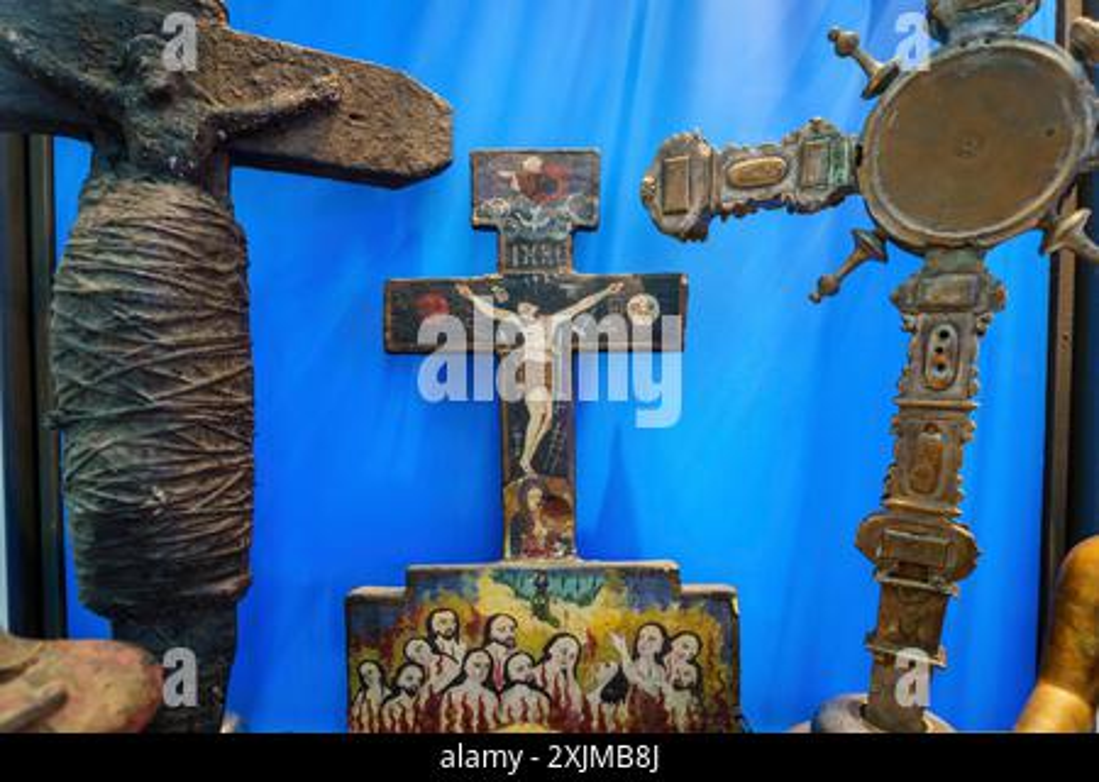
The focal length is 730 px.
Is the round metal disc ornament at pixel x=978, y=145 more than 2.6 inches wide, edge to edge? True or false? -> true
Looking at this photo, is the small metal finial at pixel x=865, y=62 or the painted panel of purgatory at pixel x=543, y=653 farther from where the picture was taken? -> the painted panel of purgatory
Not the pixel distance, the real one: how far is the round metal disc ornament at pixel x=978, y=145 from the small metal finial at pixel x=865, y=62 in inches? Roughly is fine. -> approx. 3 inches
